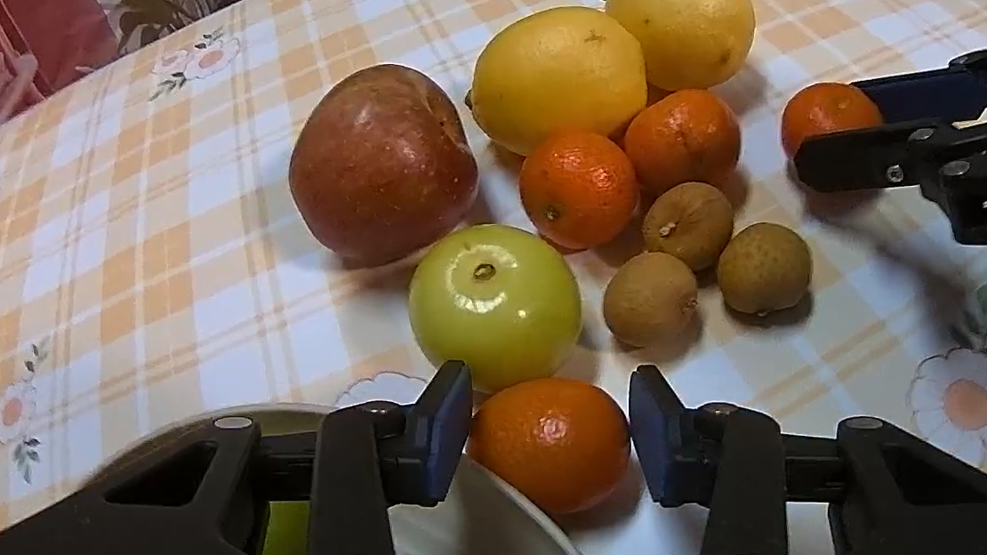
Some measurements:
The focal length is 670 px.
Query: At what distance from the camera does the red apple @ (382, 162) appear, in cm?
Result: 19.5
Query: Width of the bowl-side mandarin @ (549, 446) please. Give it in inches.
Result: 1.4
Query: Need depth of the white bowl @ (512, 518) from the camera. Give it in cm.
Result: 13.8
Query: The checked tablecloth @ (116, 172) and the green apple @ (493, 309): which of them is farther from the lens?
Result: checked tablecloth
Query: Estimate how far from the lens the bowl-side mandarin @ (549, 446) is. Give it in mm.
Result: 141
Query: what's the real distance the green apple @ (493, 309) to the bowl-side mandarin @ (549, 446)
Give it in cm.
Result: 4.1
